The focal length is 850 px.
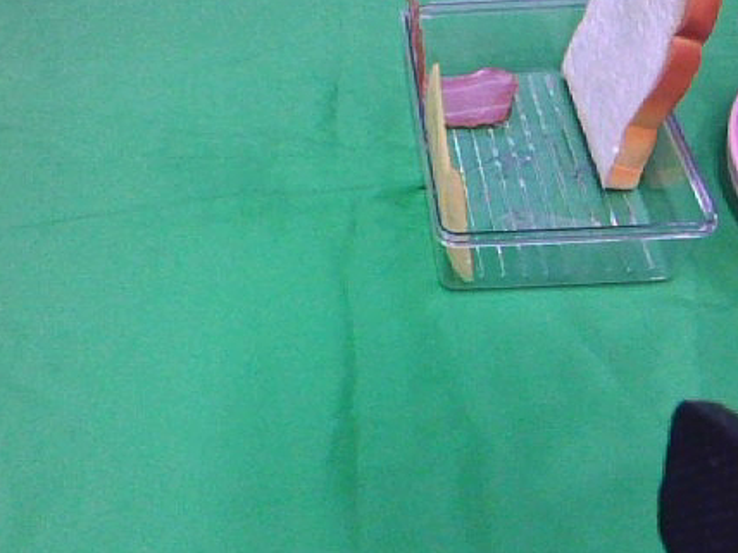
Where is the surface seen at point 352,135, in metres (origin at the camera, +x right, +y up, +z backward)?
(-0.010, 0.086, -0.514)

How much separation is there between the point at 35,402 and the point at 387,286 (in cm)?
18.1

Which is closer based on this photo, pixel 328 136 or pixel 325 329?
pixel 325 329

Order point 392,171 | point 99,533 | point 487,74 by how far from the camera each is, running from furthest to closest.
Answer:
point 487,74 > point 392,171 > point 99,533

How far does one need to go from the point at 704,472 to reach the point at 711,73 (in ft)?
1.63

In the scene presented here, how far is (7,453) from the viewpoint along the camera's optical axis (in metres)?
0.38

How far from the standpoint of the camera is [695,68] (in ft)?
1.38

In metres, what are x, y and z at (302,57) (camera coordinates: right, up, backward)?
(-0.044, 0.145, -0.558)

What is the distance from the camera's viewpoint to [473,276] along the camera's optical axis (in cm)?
43.5

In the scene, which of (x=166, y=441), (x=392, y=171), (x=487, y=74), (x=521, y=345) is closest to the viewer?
(x=166, y=441)

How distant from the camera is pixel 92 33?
571 mm

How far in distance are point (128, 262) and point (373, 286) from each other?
132mm

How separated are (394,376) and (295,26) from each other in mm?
284

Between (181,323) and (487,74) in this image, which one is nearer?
(181,323)

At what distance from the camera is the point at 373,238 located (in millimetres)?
464

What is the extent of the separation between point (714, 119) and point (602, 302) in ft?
0.54

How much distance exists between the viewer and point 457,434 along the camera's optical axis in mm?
393

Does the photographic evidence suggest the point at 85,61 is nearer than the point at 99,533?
No

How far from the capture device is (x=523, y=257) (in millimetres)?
423

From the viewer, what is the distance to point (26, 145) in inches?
19.83

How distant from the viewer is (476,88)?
0.53 m

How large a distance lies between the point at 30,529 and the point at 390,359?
0.18 metres

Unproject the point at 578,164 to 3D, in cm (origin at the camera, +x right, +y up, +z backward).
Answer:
(12.1, 6.5, -49.9)
